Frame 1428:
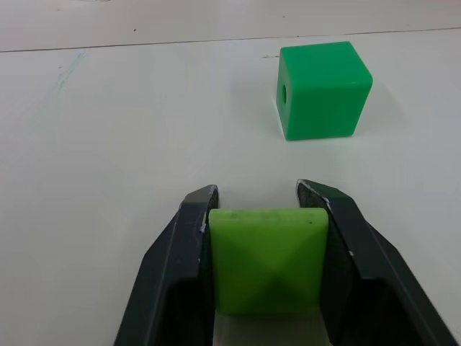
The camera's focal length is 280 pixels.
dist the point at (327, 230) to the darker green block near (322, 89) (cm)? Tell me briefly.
They're about 5.9 centimeters apart.

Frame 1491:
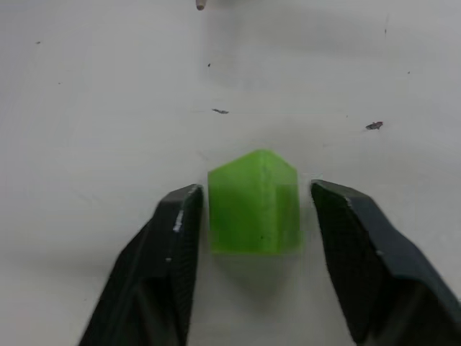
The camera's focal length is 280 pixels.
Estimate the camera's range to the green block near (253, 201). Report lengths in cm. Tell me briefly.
About 8.6 centimeters from the camera.

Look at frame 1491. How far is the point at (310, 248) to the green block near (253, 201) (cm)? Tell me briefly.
Straight line: 2.7 centimeters.

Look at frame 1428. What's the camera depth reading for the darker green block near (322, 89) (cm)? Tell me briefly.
Roughly 10.5 centimeters from the viewpoint.

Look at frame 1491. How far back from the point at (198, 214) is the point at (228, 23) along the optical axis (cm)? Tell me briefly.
Estimated 2.4 centimeters.

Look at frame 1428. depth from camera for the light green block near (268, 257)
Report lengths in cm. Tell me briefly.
6.9 centimeters from the camera.

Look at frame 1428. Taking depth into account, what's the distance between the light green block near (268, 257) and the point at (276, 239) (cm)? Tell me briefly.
I'd say 0.5 centimeters.

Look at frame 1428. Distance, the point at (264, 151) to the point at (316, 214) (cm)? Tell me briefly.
Close to 5.7 centimeters.

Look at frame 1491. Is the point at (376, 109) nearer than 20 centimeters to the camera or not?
Yep

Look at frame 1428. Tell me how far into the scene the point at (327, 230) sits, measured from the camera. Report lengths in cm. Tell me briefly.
Estimated at 6.8 centimeters.

